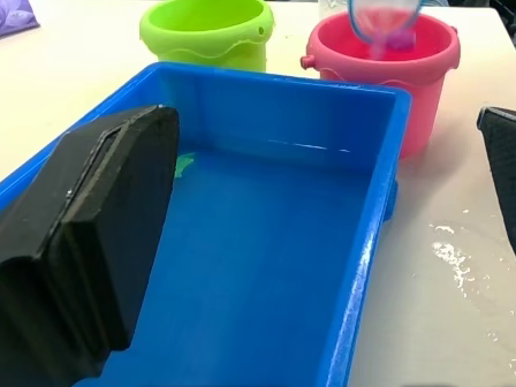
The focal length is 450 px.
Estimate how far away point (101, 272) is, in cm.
6.1
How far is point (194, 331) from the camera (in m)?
0.23
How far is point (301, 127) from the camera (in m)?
0.32
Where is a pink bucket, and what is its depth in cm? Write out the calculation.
Position in the image: (416, 69)
Edge pixels: (308, 44), (438, 96)
Span in pixels = sqrt((438 - 308)**2 + (96 - 44)**2) = 140 px
Physical span ~ 10.3 cm
Depth = focal length * physical span / span in pixels = 450 * 10.3 / 140 = 33.1 cm
